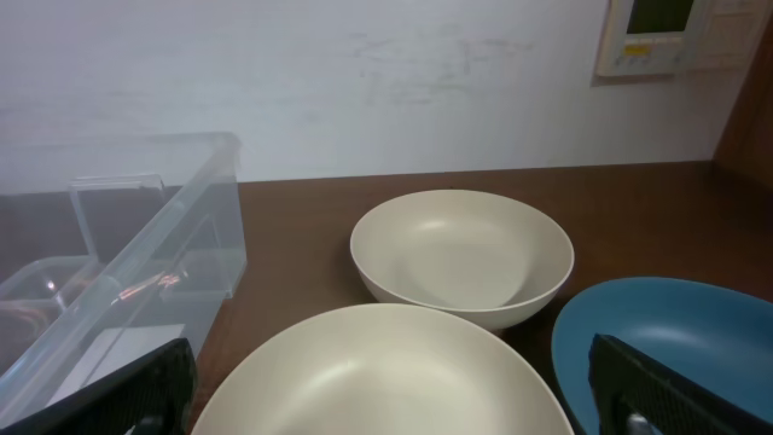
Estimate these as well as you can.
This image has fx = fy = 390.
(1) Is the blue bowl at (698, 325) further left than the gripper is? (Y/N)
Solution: N
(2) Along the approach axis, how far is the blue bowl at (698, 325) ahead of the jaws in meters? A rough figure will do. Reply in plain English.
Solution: Roughly 0.17 m.
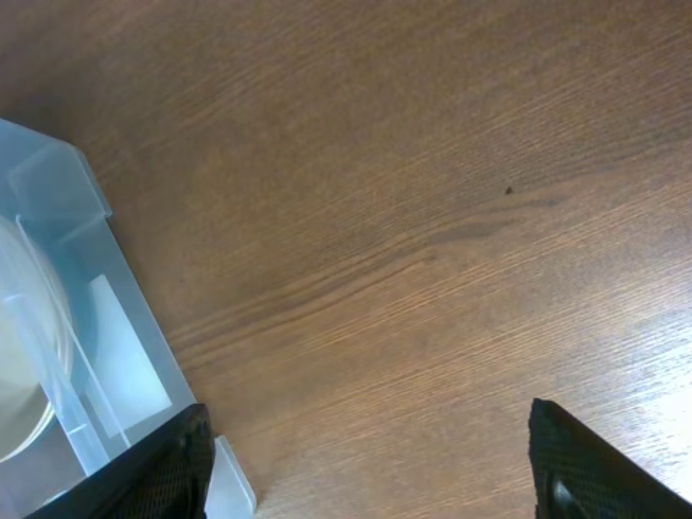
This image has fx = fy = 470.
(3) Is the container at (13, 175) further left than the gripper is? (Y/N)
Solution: Y
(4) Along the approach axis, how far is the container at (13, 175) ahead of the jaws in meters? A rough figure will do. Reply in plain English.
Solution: Roughly 0.22 m.
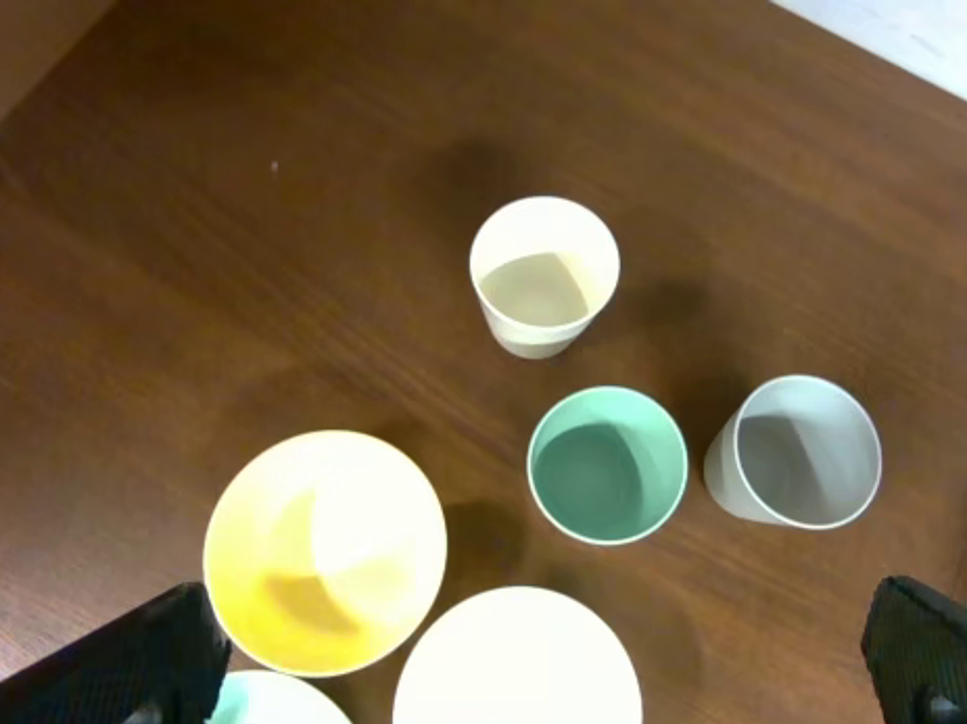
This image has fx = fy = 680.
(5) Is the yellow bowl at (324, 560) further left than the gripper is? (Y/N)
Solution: Y
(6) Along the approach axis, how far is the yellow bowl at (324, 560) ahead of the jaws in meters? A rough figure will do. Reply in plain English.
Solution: Roughly 0.23 m.
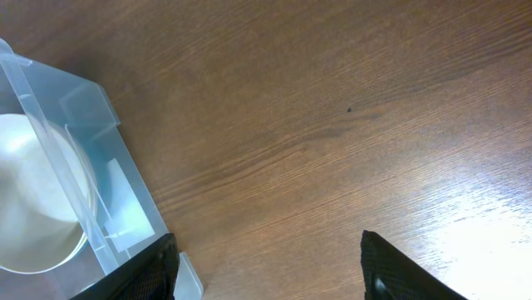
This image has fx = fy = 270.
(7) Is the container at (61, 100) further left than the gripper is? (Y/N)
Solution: Y
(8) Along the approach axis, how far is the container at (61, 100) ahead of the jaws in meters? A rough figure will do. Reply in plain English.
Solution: Roughly 0.22 m.
